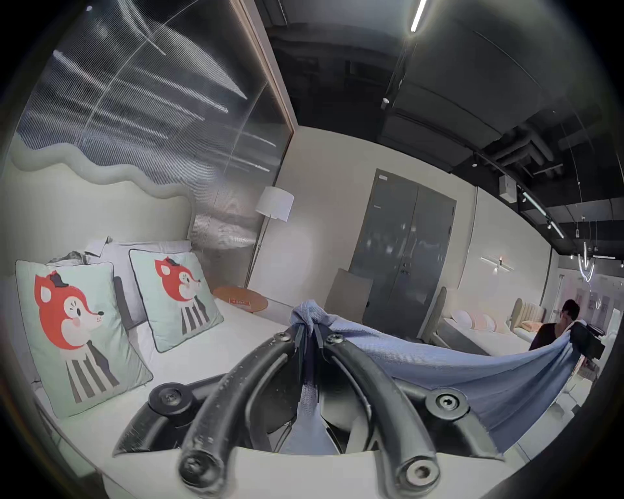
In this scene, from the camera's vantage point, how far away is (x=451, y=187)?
2.33m

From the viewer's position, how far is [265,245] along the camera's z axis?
2.60 meters

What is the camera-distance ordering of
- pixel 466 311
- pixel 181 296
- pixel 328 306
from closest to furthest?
pixel 181 296
pixel 328 306
pixel 466 311

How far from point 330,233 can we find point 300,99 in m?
2.45

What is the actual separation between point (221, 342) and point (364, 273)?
7.080 ft

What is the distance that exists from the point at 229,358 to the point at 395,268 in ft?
7.91

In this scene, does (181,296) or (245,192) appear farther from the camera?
(245,192)

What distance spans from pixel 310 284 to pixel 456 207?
2.62 metres

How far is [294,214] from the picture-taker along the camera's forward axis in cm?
256.7

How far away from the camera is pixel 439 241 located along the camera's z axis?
7.836 feet

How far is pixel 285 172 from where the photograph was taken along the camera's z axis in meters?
2.58

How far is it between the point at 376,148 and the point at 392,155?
0.870ft

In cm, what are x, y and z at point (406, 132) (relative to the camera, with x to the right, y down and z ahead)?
(125.5, -156.3, 195.0)

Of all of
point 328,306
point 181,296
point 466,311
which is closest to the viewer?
point 181,296

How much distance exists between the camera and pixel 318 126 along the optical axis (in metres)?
2.52

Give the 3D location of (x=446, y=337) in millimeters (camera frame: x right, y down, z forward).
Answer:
(1820, 1201, 1900)

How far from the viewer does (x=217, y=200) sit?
143.2cm

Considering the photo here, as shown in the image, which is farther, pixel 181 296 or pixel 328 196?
pixel 328 196

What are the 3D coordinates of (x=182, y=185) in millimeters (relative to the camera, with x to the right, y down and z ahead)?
(-829, -408, 951)

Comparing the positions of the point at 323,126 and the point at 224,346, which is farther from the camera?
the point at 323,126

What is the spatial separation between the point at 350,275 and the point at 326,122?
2404 millimetres

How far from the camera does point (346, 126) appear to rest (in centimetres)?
247.2

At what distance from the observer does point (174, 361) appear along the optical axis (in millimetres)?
457
